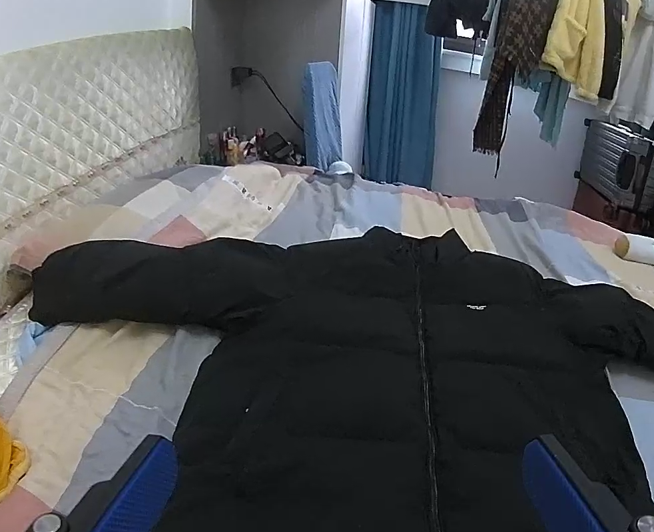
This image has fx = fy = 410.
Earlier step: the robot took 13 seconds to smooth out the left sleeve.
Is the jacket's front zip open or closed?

The jacket's front zip is closed.

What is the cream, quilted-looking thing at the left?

It is the padded headboard of the bed.

Ranking point (523, 22) and point (474, 520) by distance from the camera, which comes out farther?

point (523, 22)

The big black puffy zip-up jacket at (406, 413) vs point (609, 163), which is nearer the lens?

big black puffy zip-up jacket at (406, 413)

Which is nearer to us in this shot, point (228, 194) or point (329, 131)?

point (228, 194)

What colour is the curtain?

The curtain is blue.

I need to know: is point (501, 528) over 20cm from the camera?

Yes

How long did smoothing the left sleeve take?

13 seconds

